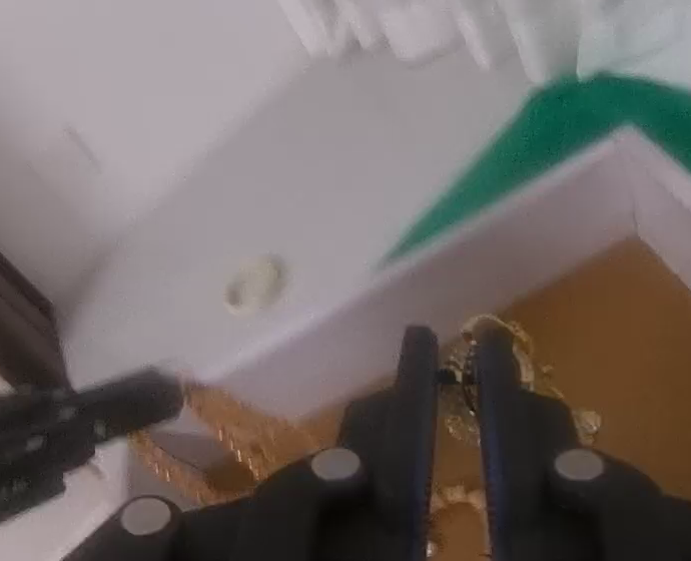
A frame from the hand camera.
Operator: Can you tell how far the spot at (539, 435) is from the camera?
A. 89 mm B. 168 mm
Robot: A
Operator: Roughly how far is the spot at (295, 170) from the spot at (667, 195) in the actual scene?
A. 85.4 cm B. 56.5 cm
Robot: B
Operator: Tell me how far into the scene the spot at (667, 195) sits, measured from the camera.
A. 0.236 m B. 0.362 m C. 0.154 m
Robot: B
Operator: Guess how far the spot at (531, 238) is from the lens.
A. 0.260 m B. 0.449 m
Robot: B
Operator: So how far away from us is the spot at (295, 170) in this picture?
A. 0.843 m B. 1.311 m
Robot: A
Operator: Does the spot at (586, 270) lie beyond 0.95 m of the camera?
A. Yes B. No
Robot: B
